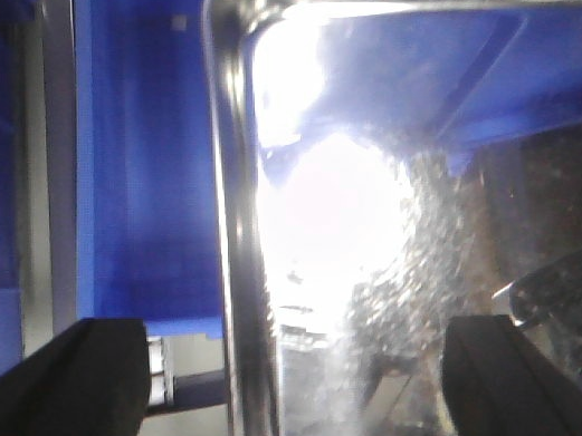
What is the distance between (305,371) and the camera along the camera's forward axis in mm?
203

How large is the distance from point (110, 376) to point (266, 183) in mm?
122

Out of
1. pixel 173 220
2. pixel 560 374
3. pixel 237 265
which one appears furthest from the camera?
pixel 173 220

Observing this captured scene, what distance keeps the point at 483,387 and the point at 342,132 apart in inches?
5.60

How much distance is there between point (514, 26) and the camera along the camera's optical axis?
184 millimetres

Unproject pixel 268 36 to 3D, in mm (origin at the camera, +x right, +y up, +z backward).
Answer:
(-7, 60, -181)

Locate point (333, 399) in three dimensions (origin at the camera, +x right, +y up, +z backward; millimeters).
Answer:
(15, -65, -203)

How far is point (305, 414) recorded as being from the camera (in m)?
0.202

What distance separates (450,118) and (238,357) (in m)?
0.127

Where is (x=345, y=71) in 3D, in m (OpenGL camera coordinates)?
(0.019, 0.052, -0.193)

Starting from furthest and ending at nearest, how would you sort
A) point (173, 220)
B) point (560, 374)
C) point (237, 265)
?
point (173, 220)
point (237, 265)
point (560, 374)

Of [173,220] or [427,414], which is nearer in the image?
[427,414]

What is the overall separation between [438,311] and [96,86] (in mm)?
425

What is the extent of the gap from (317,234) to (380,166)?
38 millimetres

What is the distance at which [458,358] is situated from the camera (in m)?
0.104

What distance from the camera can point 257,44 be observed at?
7.11 inches

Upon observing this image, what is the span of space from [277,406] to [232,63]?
118 mm

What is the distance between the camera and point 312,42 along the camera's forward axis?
0.603 feet

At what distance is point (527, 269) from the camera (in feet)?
0.728

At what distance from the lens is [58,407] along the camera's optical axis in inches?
3.44

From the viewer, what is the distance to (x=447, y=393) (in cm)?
11.3

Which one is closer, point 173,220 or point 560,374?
point 560,374

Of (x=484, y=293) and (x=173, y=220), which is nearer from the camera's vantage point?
(x=484, y=293)
